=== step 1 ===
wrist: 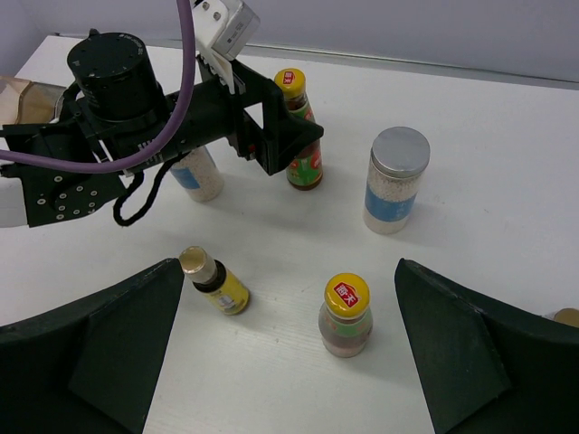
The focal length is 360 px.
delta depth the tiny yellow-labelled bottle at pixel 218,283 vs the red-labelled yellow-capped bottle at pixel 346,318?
That's about 10.4 cm.
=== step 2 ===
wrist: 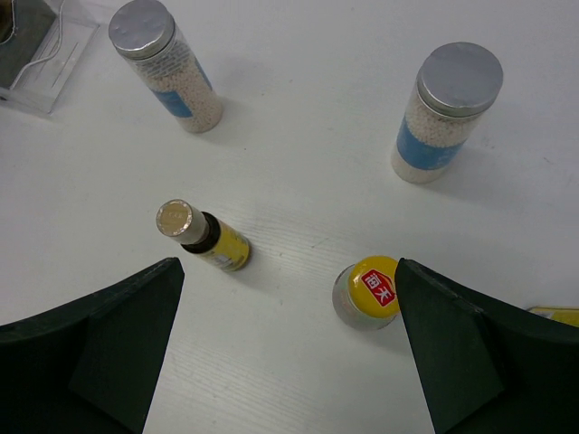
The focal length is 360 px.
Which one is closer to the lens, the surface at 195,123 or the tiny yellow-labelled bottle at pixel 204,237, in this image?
The tiny yellow-labelled bottle at pixel 204,237, I think.
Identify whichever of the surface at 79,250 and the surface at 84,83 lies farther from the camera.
The surface at 84,83 is deeper.
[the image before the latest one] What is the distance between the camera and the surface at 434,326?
It's 10.7 cm away.
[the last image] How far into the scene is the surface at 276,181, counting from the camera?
About 40.8 cm from the camera.
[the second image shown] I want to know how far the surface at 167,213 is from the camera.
Maybe 25.2 cm.
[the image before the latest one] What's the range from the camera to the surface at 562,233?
Its depth is about 43.8 cm.
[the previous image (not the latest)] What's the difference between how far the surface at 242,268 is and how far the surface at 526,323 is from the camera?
Roughly 39.9 cm.
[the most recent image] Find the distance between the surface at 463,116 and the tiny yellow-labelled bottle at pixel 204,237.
Best guess: 21.4 cm.
